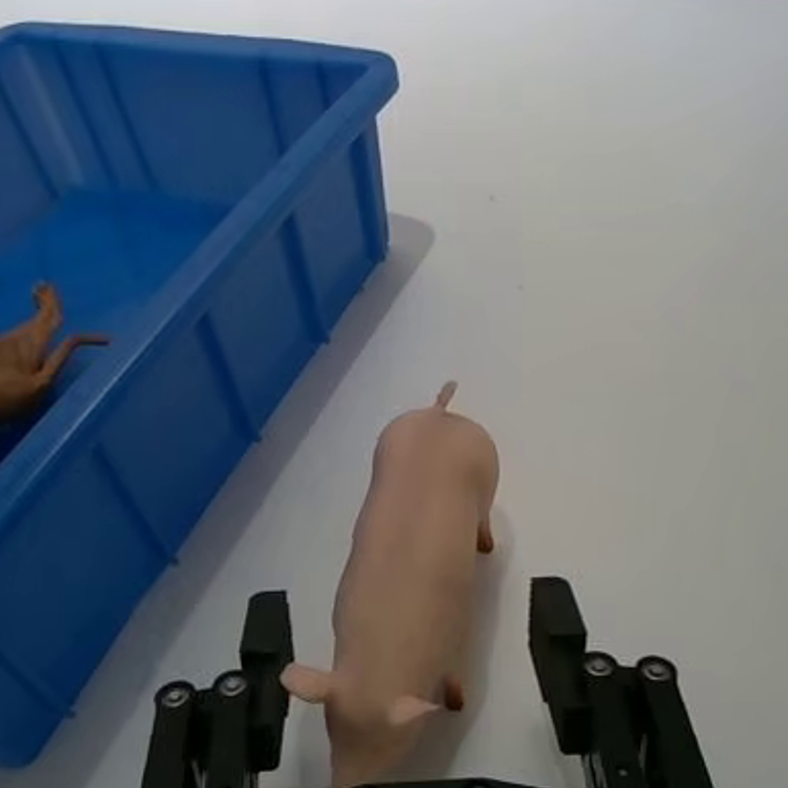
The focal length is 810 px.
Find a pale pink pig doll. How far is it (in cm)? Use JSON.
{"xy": [412, 533], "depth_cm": 17.4}
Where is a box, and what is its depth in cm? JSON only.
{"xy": [209, 369], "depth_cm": 22.0}
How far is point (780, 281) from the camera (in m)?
0.280
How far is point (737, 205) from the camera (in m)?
0.310
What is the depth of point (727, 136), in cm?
34.1
